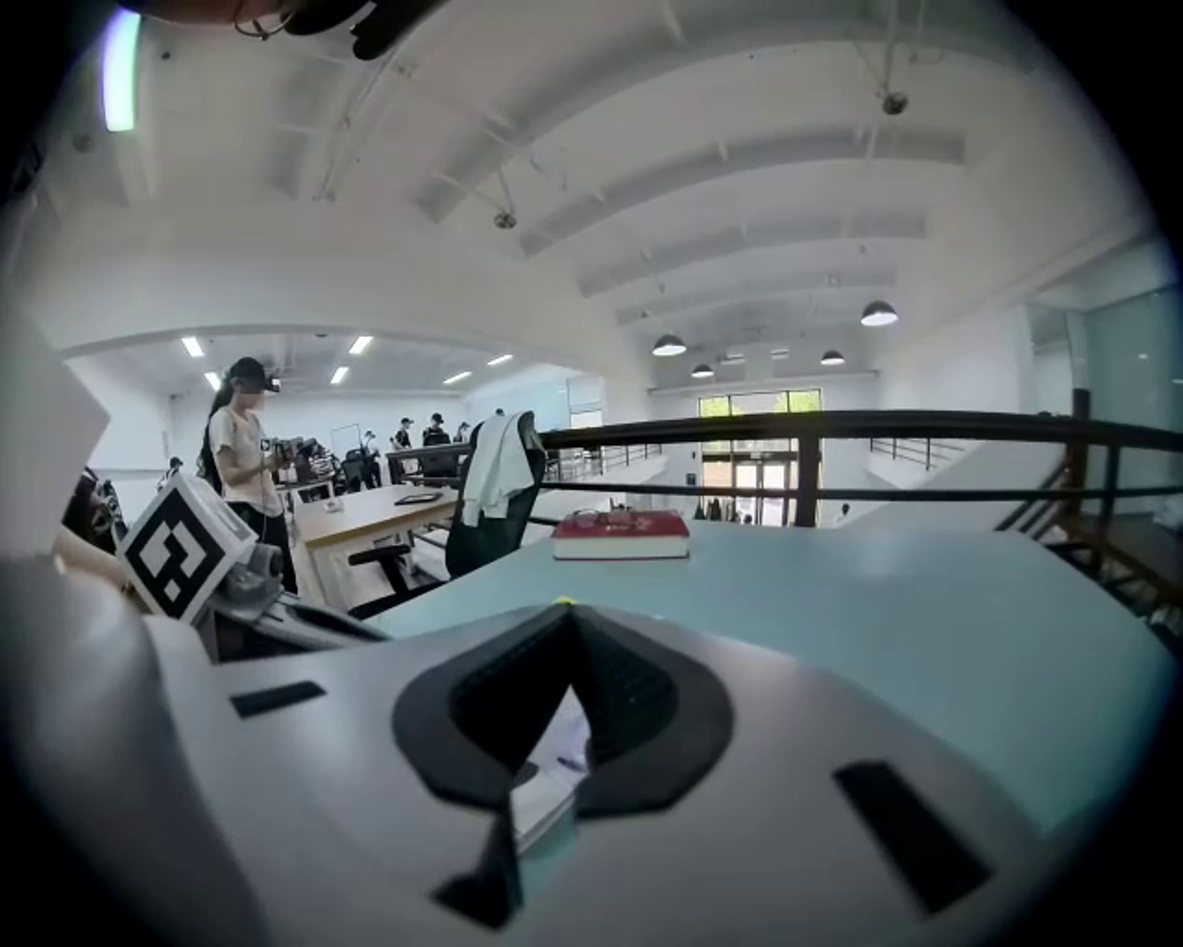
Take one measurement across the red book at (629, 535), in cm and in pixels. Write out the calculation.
Physical span ≈ 26.7 cm
Endpoints: (553, 537), (688, 534)
Span in the image = sqrt((688 - 553)^2 + (537 - 534)^2) = 135 px
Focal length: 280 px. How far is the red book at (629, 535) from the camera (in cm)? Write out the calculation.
Distance from the camera = focal length * physical span / span in the image = 280 * 26.7 / 135 = 55.4 cm
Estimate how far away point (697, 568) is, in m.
0.46
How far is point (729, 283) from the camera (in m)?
4.07
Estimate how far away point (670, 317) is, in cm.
533.5
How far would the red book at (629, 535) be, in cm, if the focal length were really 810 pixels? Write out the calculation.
Distance from the camera = focal length * physical span / span in the image = 810 * 26.7 / 135 = 160.2 cm
